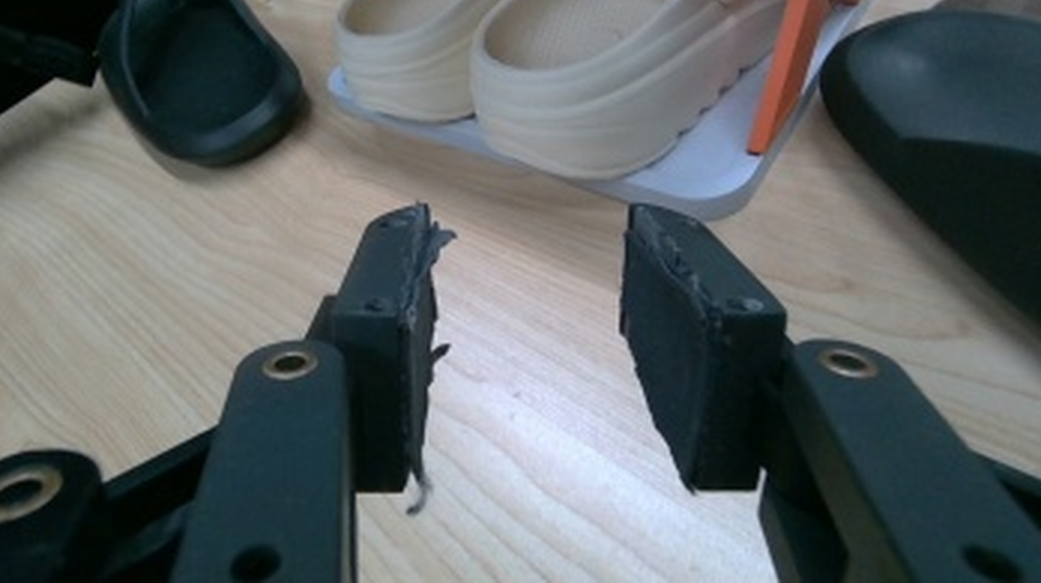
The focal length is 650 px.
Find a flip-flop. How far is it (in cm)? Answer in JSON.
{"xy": [201, 82], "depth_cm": 39.5}
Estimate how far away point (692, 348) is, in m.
0.079
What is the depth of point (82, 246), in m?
0.347
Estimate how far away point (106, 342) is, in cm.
29.3
